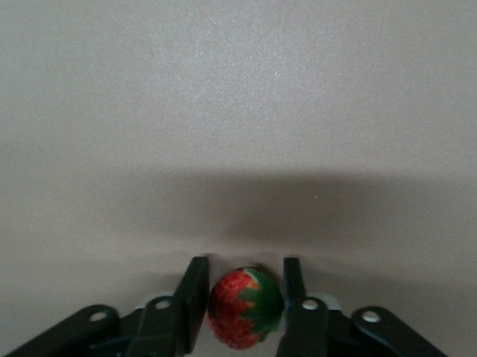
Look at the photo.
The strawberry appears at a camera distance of 0.140 metres.
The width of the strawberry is 0.032 metres.
